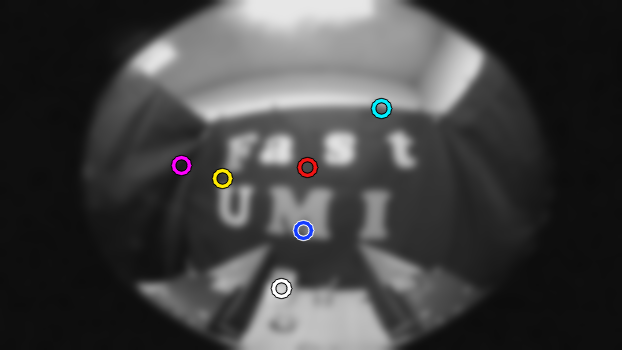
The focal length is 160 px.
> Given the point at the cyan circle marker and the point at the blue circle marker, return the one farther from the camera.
the point at the cyan circle marker
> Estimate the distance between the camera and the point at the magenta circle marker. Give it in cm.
94.5 cm
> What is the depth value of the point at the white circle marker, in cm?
48.4 cm
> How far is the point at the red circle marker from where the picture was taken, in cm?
84.8 cm
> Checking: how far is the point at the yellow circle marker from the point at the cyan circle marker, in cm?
122.3 cm
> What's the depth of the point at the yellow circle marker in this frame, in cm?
97.0 cm
